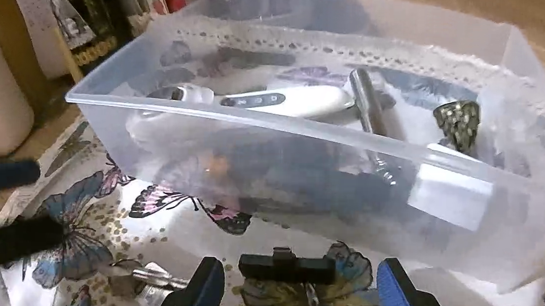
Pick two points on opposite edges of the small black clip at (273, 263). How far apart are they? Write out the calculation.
True span ≈ 4.4 cm
Opposite edges: (239, 261), (336, 269)
Apparent span = √((336 - 239)² + (269 - 261)²) = 97 px
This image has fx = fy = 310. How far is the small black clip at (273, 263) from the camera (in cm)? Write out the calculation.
Distance = focal length · true span / apparent span = 310 · 4.4 / 97 = 14.1 cm
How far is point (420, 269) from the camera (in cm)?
13.5
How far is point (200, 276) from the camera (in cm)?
9.5
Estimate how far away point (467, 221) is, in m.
0.10
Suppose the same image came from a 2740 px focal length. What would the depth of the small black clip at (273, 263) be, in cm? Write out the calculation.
Distance = focal length · true span / apparent span = 2740 · 4.4 / 97 = 124.3 cm
